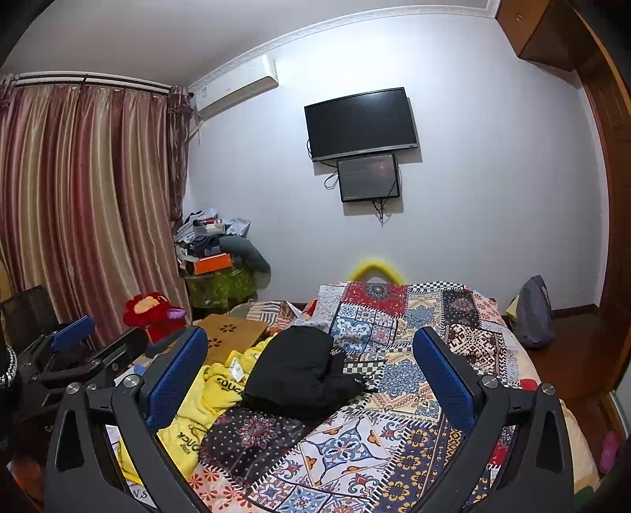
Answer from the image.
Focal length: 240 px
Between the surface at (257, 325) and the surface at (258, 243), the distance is 1.0 m.
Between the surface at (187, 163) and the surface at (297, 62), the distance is 1.4 m.
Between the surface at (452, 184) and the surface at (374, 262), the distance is 0.8 m.
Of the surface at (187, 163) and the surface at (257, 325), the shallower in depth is the surface at (257, 325).
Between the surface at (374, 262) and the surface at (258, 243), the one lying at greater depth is the surface at (258, 243).
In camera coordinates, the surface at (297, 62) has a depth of 1.4 m.
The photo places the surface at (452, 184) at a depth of 1.3 m.
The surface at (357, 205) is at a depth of 1.6 m.
